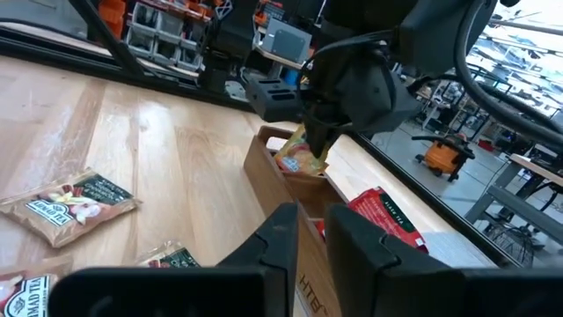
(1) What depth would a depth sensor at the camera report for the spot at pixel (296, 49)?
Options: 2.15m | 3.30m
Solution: 2.15m
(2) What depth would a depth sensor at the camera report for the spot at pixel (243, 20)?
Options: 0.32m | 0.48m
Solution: 0.48m
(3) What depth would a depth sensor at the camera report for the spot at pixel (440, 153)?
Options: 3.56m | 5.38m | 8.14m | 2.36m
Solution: 3.56m
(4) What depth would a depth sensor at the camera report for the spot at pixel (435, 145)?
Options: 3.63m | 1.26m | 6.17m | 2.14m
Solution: 3.63m
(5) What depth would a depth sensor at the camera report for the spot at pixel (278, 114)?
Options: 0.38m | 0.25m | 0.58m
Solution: 0.25m
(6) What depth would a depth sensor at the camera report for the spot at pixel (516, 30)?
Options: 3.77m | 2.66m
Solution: 3.77m
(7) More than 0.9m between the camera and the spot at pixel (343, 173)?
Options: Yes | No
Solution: No
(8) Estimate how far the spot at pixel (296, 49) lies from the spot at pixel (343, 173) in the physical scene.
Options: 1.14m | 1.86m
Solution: 1.86m
